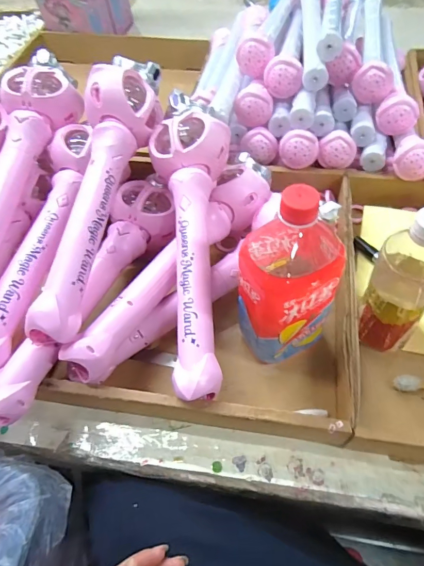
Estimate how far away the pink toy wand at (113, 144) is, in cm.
42.7
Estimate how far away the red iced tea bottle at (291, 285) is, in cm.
38.3
